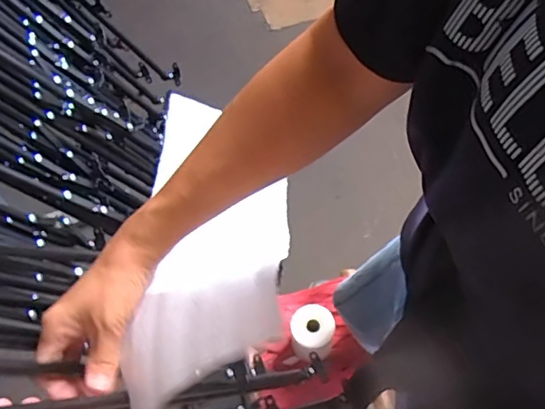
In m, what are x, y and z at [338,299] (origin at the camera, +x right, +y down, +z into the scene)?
(0.102, 0.145, 0.829)

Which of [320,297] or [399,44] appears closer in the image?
[399,44]

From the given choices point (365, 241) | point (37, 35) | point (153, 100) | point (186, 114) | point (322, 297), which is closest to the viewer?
point (186, 114)

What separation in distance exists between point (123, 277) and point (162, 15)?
1.631m

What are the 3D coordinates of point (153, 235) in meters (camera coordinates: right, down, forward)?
(-0.085, 0.022, 0.386)

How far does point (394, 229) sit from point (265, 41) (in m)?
0.715

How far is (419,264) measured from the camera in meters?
0.379

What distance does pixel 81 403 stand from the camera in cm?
33.1

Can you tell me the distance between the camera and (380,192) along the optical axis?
54.79 inches

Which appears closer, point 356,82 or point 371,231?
point 356,82

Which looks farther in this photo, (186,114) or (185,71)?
(185,71)

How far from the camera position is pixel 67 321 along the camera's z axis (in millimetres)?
370

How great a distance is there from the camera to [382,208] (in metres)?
1.407

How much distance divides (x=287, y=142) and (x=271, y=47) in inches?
54.92

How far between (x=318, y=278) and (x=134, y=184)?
2.556 feet

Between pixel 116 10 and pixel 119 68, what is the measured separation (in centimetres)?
127.0

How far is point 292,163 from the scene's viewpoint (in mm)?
385

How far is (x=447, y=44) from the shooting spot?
253 millimetres

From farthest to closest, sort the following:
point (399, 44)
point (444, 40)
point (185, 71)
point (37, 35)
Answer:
point (185, 71)
point (37, 35)
point (399, 44)
point (444, 40)

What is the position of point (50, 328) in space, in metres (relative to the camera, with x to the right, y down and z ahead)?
(-0.152, 0.085, 0.371)

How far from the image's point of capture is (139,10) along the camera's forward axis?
1862mm

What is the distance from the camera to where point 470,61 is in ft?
0.821
